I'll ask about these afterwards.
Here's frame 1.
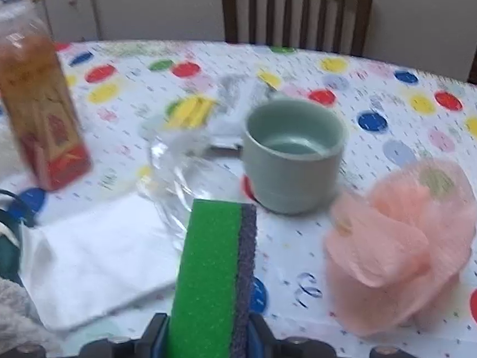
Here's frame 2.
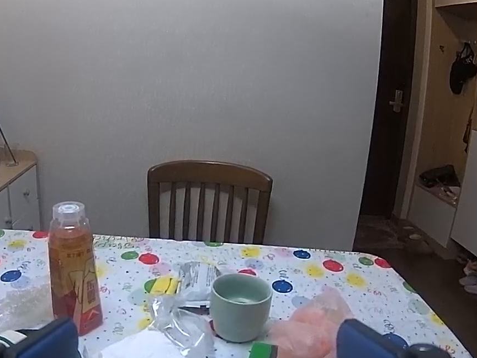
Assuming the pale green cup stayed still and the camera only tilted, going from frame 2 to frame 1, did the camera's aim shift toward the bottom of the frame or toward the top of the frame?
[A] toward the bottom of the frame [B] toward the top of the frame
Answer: A
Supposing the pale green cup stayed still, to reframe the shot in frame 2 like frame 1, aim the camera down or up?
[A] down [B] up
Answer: A
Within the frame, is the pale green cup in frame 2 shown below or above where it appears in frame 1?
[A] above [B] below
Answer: B
